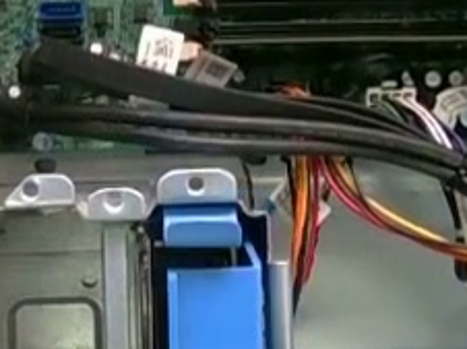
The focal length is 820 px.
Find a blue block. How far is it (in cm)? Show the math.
Location: (218, 304)
Edge pixels: (168, 318), (263, 315)
Apparent size = √((263 − 168)² + (318 − 315)²) = 95 px
Physical size ≈ 2.1 cm
Depth = focal length × physical size / apparent size = 820 × 2.1 / 95 = 18.1 cm
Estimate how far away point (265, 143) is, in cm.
25.0
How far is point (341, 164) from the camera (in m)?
0.26
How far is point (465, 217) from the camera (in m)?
0.27
